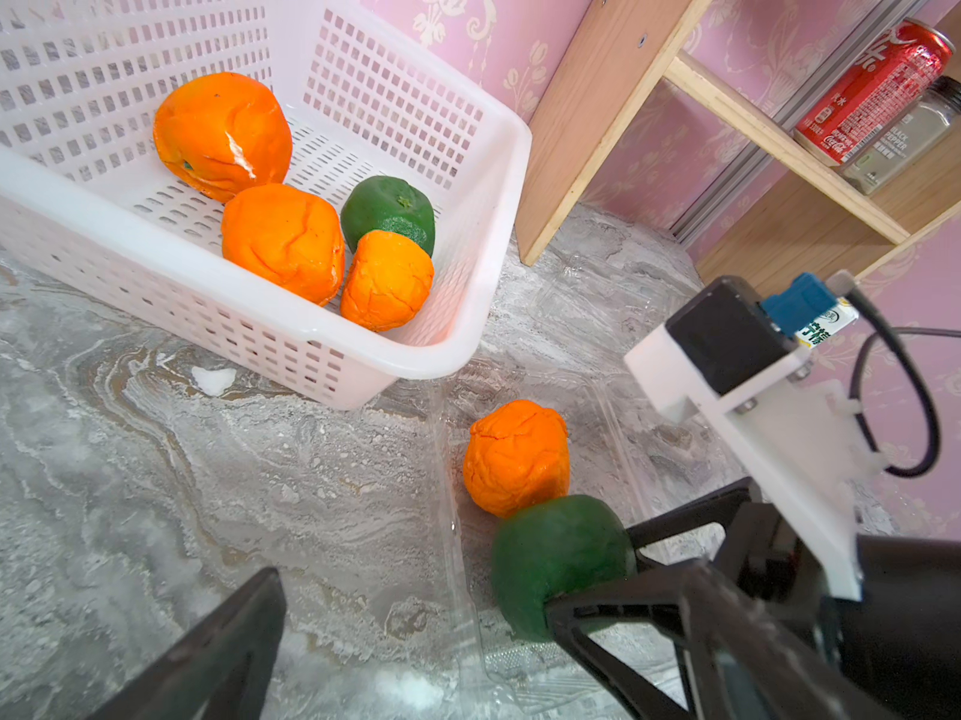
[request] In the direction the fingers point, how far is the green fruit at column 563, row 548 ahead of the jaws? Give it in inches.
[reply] 2.6 in.
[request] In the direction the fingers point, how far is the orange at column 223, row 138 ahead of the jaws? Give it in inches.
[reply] 8.4 in.
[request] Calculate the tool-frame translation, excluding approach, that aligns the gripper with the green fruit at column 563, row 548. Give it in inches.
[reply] Right by 1.4 in, then down by 2.8 in.
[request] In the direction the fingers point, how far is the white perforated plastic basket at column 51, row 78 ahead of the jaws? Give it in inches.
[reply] 7.1 in.
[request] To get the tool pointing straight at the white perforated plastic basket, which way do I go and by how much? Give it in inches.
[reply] Left by 8.7 in, then up by 4.4 in.
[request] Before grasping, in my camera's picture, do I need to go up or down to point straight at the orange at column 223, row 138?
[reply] Up.
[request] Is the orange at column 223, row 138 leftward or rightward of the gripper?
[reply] Left.
